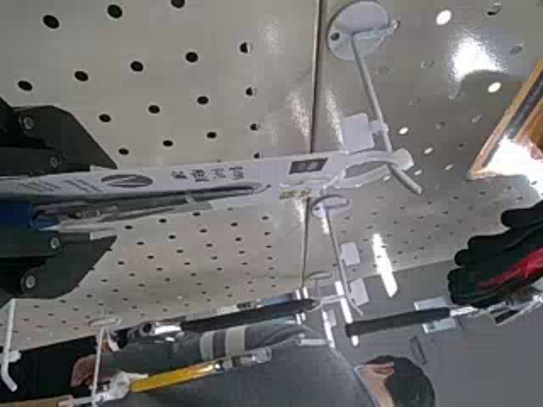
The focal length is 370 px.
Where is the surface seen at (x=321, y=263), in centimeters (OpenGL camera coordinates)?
(6.2, -7.5, -45.6)

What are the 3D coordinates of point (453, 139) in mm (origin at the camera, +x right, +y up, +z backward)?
(147, 52, -299)

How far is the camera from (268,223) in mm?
349

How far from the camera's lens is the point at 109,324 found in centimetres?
46.9

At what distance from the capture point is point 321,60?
0.696 ft

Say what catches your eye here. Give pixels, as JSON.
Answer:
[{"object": "card", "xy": [245, 173]}, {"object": "blue handles", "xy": [4, 216]}]

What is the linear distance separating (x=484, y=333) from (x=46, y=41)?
8.939 feet

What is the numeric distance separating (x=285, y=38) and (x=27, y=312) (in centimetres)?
40.5

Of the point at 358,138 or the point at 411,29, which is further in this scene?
the point at 411,29

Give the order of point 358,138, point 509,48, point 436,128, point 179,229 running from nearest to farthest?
point 358,138
point 509,48
point 436,128
point 179,229

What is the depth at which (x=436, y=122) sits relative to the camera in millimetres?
278

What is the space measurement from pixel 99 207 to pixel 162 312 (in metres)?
0.38

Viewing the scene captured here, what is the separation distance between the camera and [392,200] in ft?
1.18

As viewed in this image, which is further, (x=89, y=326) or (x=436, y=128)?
(x=89, y=326)

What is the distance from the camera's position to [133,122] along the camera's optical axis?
0.725 ft

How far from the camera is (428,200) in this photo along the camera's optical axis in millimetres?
376

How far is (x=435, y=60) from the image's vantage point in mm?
227

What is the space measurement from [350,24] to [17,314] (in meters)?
0.44
